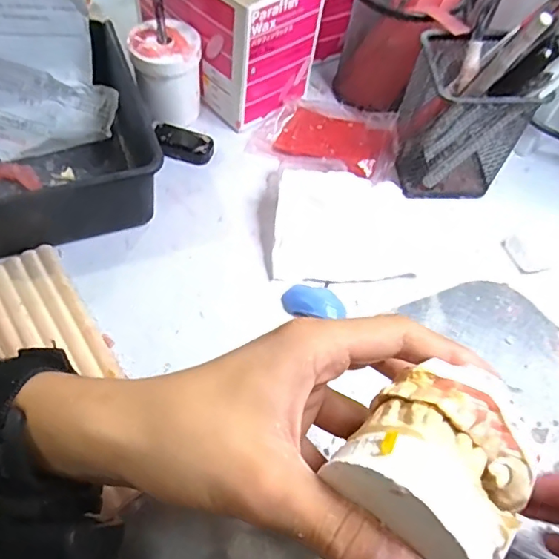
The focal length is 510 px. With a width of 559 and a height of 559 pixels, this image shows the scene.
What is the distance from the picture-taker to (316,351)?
0.189 m

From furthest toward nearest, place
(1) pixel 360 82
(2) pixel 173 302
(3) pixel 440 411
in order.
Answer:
1. (1) pixel 360 82
2. (2) pixel 173 302
3. (3) pixel 440 411

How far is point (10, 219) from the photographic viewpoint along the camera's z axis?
0.323m

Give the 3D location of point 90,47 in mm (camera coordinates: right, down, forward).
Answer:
(-155, -189, 420)

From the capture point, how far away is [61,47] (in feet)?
1.356

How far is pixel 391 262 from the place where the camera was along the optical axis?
1.256 feet

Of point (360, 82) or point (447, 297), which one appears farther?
point (360, 82)

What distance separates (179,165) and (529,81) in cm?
25.6

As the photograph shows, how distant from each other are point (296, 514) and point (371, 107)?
404 mm

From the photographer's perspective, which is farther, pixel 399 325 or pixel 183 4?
pixel 183 4

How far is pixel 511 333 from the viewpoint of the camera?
36.7cm

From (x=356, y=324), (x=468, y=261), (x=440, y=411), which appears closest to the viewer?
(x=440, y=411)

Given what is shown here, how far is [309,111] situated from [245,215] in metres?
0.130

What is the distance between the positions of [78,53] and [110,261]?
0.183m

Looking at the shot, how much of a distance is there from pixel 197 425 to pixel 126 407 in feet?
0.095

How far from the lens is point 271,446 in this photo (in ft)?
0.543

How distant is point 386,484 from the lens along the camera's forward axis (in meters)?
0.150

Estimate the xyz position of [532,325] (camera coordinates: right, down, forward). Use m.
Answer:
(0.181, 0.033, 0.373)

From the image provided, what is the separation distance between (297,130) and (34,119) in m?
0.218

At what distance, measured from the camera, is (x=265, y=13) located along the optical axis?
378 mm

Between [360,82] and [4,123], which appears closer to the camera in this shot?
[4,123]

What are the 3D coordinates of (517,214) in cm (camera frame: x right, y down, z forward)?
(19.2, -5.1, 42.8)

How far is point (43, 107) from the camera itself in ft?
1.338
